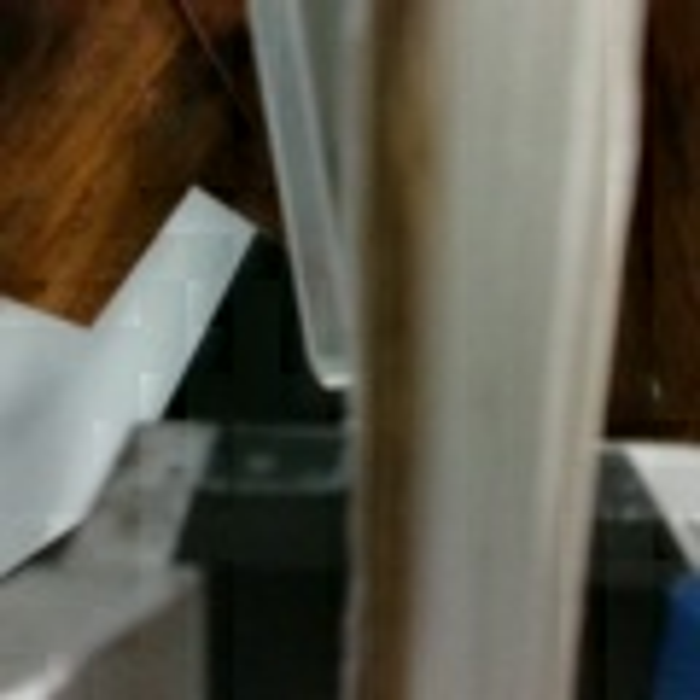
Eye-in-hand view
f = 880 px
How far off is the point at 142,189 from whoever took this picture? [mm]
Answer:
It's 330 millimeters away.
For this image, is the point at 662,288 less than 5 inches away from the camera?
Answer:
no
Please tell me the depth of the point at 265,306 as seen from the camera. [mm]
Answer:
I'd say 619 millimeters.
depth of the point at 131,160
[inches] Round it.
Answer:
About 12 inches from the camera.
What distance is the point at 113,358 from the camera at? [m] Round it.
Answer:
It's roughly 0.43 meters from the lens.
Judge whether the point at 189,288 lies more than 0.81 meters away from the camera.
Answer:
no
